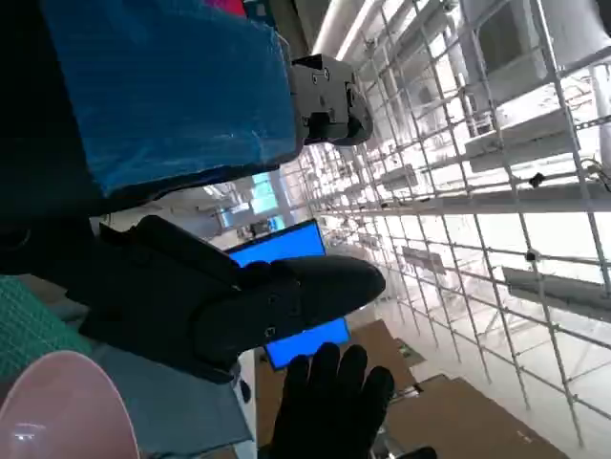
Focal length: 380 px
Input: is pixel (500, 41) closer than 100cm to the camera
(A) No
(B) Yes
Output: (A)
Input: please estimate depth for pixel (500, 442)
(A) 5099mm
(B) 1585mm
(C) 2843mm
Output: (C)
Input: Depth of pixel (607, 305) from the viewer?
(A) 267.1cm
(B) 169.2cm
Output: (A)
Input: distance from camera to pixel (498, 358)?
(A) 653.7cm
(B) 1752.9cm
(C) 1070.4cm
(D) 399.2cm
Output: (D)
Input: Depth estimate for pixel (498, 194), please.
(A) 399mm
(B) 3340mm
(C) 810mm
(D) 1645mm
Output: (B)
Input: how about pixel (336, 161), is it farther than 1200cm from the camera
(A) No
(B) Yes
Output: (A)
